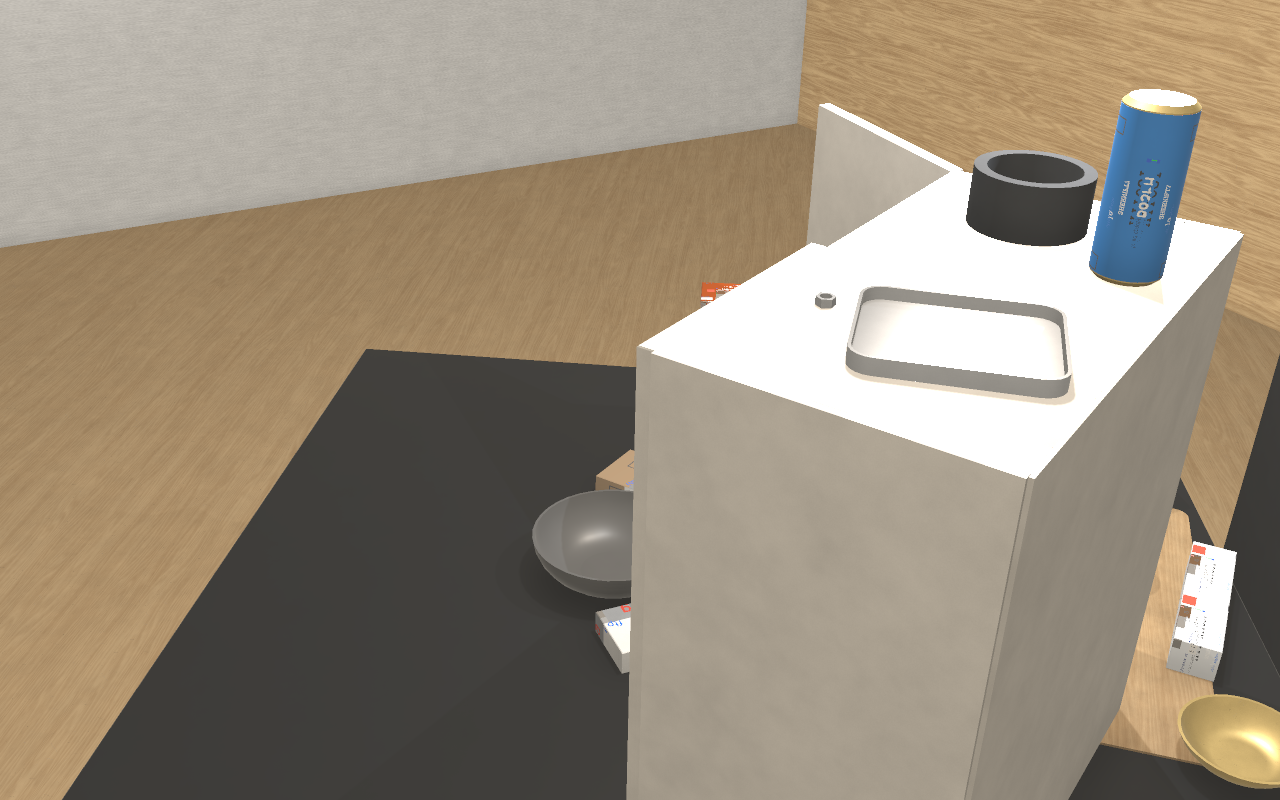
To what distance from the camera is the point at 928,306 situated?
893mm

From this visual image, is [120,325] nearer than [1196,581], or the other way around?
[1196,581]

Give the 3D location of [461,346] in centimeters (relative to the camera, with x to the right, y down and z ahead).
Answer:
(-48.9, -14.6, 350.4)

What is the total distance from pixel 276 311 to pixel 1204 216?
2756mm

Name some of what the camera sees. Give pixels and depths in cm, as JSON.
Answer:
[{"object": "tray", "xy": [960, 341], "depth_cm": 84.4}, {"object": "can", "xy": [1144, 186], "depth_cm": 90.1}]

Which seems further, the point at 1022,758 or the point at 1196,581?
the point at 1196,581

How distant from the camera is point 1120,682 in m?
1.229

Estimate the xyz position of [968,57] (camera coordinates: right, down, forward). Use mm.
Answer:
(1160, -1210, 4522)

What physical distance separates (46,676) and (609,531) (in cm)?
133.1

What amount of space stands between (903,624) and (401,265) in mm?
3382

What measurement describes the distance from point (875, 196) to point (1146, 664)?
567 mm

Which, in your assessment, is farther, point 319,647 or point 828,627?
point 319,647

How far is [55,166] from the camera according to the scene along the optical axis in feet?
13.234

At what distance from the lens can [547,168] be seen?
15.957 ft

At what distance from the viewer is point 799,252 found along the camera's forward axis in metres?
0.985

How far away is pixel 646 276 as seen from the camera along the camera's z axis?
3.963 metres

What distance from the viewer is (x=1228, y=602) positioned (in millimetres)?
1374

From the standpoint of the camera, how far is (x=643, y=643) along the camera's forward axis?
3.076 feet
